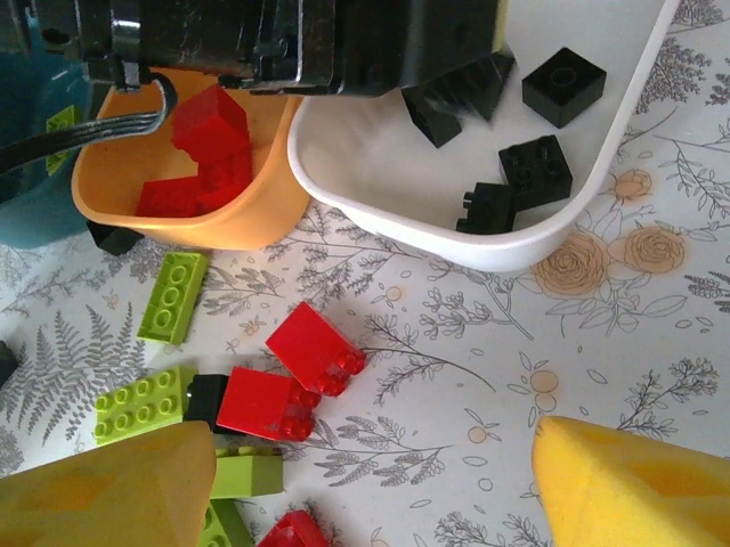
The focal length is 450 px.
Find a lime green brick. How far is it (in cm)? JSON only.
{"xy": [165, 321], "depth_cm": 30.2}
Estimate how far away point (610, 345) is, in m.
0.216
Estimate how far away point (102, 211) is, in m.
0.294
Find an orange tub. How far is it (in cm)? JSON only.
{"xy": [112, 170], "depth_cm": 31.8}
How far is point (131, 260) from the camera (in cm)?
34.5
